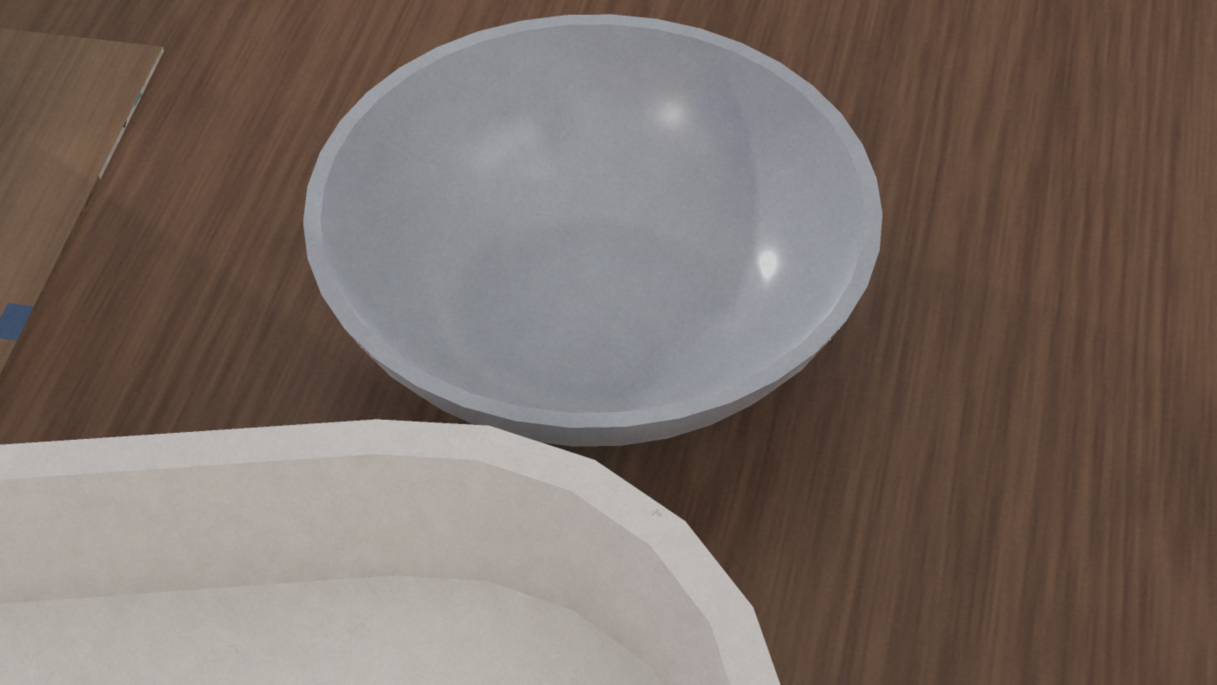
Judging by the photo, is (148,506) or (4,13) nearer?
(148,506)

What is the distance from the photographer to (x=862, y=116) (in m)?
0.386

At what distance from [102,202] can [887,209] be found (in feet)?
0.514

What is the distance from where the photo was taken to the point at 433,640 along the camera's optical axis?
0.299m

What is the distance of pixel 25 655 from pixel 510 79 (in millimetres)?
141

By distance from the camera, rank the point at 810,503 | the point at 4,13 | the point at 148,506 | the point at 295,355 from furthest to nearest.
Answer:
the point at 4,13, the point at 295,355, the point at 810,503, the point at 148,506

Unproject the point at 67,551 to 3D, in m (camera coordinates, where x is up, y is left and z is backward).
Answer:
(-0.033, 0.086, -0.294)

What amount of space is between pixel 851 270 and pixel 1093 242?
70 mm

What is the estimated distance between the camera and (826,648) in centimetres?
30.3

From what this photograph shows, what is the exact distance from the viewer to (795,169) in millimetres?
348

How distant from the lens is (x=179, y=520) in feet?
0.951

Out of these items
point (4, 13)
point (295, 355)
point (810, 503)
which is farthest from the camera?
point (4, 13)

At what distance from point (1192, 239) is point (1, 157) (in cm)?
23.9

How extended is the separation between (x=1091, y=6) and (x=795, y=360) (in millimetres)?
152

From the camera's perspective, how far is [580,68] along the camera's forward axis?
36.1 cm

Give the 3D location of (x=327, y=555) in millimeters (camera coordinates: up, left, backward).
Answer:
(-35, 46, -301)

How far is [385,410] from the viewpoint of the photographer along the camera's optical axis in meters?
0.335

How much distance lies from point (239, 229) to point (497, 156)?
0.174 feet

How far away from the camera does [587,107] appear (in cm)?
36.4

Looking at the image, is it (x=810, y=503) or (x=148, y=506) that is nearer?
(x=148, y=506)

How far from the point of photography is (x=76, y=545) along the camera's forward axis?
0.293m

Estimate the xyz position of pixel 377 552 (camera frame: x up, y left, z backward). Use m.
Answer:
(-0.034, 0.038, -0.301)
